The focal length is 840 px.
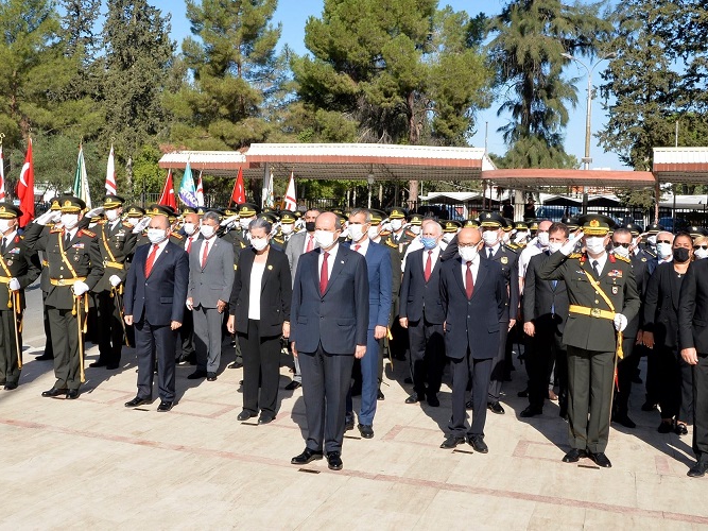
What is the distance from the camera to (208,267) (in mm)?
9894

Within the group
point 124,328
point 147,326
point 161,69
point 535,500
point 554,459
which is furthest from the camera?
point 161,69

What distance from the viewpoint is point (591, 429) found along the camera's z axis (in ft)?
22.5

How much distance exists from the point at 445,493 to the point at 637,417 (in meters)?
3.58

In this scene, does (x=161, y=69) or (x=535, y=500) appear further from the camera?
(x=161, y=69)

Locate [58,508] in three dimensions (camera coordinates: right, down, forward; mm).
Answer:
(-1894, 1556, 5378)

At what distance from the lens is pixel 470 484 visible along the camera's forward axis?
242 inches

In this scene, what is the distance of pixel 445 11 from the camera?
136 feet

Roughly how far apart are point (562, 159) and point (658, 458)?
39651 millimetres

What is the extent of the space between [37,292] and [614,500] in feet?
50.0

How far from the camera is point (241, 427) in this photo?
298 inches

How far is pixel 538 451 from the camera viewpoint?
716 centimetres

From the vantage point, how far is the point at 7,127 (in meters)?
40.2

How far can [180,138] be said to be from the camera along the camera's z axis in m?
39.4

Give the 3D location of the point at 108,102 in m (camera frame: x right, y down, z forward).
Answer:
(-15.03, -9.99, 51.43)

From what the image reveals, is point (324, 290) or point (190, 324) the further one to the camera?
point (190, 324)

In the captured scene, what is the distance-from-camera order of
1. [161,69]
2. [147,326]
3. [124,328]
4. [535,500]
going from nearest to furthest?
[535,500] < [147,326] < [124,328] < [161,69]

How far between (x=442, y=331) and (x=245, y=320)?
6.95 feet

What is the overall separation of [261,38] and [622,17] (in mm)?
18769

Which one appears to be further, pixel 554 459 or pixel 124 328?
pixel 124 328

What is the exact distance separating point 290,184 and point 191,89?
80.3ft

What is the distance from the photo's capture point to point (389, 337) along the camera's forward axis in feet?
30.6

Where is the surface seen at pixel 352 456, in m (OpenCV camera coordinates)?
(-0.01, 1.54, 6.83)
